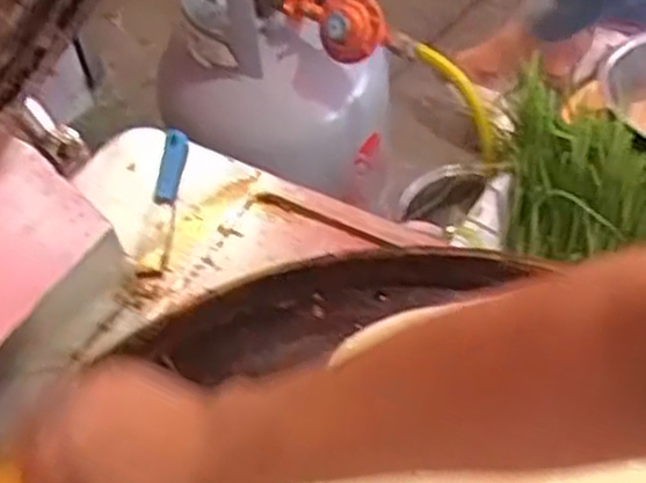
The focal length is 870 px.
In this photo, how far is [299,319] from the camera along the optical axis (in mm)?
627

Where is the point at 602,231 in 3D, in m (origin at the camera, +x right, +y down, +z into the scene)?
(0.332, -0.012, 1.020)

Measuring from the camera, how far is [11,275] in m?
0.59

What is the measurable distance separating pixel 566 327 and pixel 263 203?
450mm

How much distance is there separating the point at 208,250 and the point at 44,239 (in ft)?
0.48

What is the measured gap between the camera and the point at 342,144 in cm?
114.8

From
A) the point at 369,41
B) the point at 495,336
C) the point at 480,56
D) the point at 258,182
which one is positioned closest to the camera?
the point at 495,336

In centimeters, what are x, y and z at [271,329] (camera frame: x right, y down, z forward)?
(-3.6, 6.4, 63.0)

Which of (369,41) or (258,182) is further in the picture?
(369,41)

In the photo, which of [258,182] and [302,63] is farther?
[302,63]

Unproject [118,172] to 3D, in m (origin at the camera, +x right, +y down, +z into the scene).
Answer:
(-0.179, -0.061, 0.780)

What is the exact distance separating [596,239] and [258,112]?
1.477 ft

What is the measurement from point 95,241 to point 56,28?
6.37 inches

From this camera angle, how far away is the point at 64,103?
1.67 meters

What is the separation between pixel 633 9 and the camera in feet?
4.84

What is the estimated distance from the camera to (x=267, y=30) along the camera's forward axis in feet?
3.51

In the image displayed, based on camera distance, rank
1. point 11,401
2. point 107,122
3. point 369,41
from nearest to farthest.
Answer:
point 11,401 → point 369,41 → point 107,122

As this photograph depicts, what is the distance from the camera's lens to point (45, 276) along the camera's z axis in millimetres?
606

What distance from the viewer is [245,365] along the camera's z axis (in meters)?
0.61

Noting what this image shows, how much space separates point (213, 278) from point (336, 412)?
0.35 m

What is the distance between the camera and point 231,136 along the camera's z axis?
1.17 m

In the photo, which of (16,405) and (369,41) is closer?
(16,405)

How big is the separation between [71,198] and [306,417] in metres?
0.32
